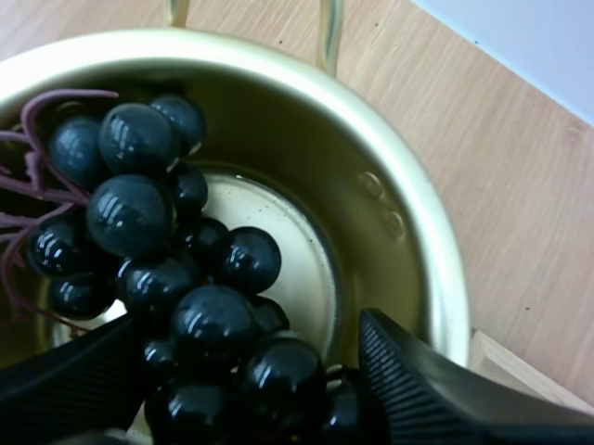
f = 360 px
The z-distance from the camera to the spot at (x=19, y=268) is 12.2 cm.
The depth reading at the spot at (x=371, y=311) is 11.4 cm.
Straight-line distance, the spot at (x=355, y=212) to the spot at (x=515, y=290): 10.8 cm.
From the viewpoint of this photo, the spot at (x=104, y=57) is 10.1 cm away.
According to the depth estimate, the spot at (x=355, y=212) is 14.0 cm from the camera.
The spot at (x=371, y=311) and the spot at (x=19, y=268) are 11.9 cm apart.
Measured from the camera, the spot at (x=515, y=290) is 18.5 cm away.
